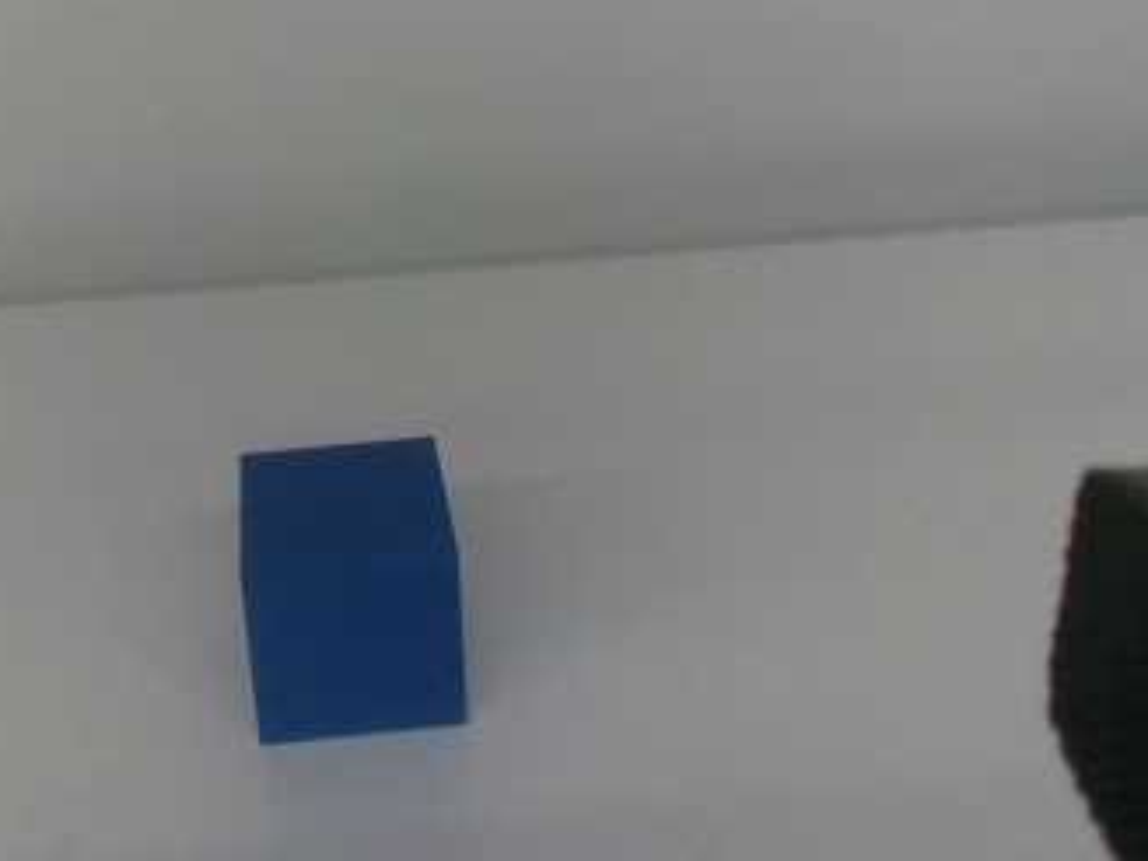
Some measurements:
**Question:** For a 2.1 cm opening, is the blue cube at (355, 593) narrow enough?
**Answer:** No.

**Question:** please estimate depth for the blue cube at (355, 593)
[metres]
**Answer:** 0.355 m.

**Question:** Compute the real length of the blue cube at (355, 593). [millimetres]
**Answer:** 68 mm.

